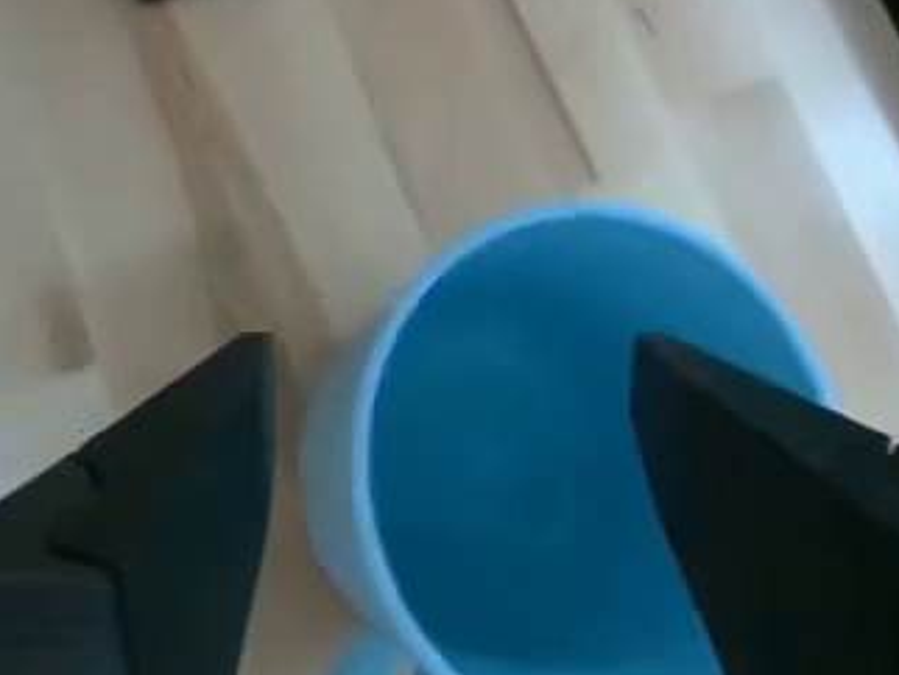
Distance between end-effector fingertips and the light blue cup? about 0.129 m
